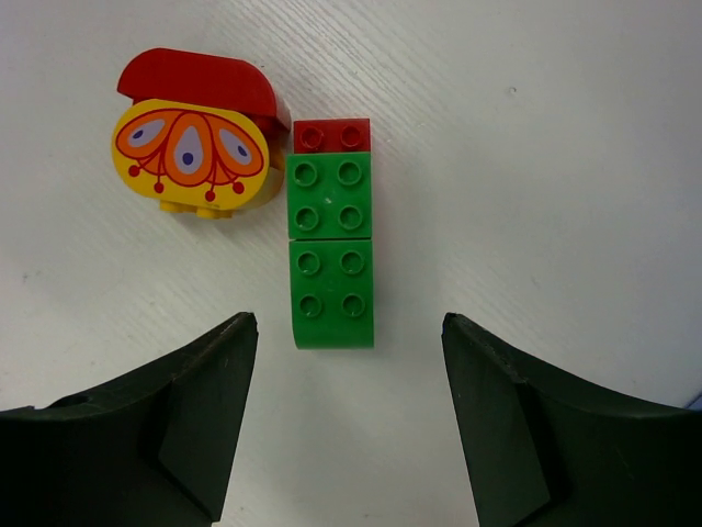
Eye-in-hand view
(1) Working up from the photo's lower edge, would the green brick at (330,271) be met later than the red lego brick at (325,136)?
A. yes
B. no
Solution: B
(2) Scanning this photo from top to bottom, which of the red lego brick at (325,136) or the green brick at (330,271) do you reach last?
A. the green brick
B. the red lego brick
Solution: A
